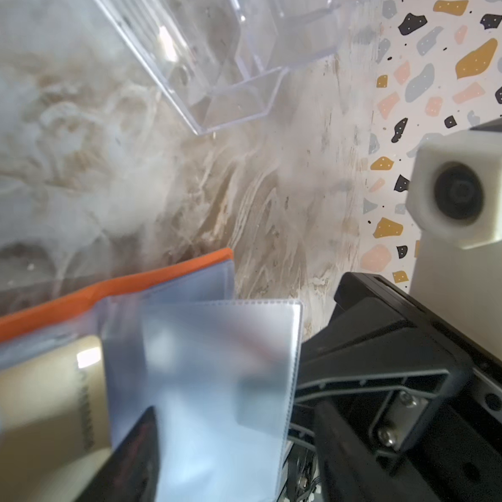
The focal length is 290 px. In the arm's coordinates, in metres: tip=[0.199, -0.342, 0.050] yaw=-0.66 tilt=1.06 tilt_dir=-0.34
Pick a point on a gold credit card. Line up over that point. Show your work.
Gold credit card: pixel (11, 439)
Going straight down, the gripper lands at: (187, 406)
Gap right in the image ≈ -0.049 m
Gap up in the image ≈ 0.021 m (measured in the arm's xy plane; from this camera angle, the point appears below the landing spot)
Image right, in the arm's axes = (cos(yaw), sin(yaw)) = (cos(-0.66), sin(-0.66)) = (0.790, -0.613)
Image up, in the arm's axes = (-sin(yaw), cos(yaw)) = (0.613, 0.790)
Move = gap right * image right + gap up * image up = -0.049 * (0.790, -0.613) + 0.021 * (0.613, 0.790) = (-0.026, 0.047) m
Target = tip + move = (0.199, -0.342) + (-0.026, 0.047) = (0.173, -0.295) m
Distance to move = sqrt((-0.026)^2 + 0.047^2) = 0.054 m
Lined up before the move (within 0.02 m)? 0.054 >= 0.02, so no
